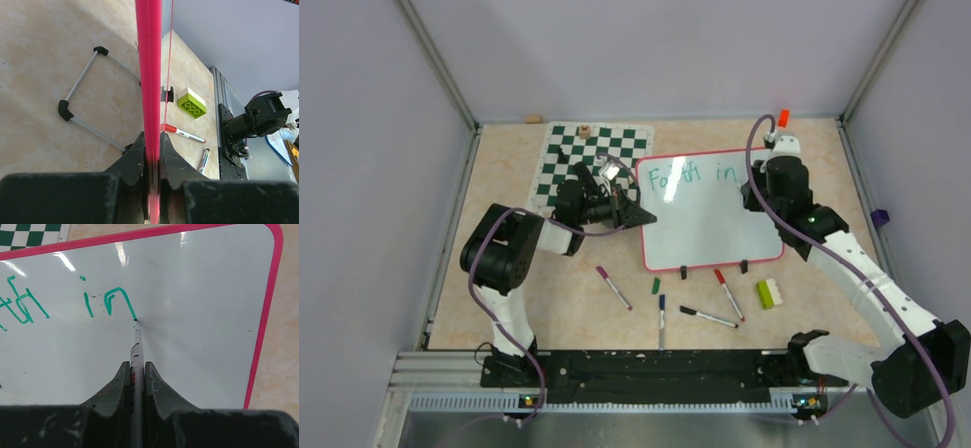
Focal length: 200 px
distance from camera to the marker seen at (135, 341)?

167 mm

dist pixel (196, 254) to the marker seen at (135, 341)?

81 mm

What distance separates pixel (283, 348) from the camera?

325 mm

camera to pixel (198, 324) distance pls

188 mm

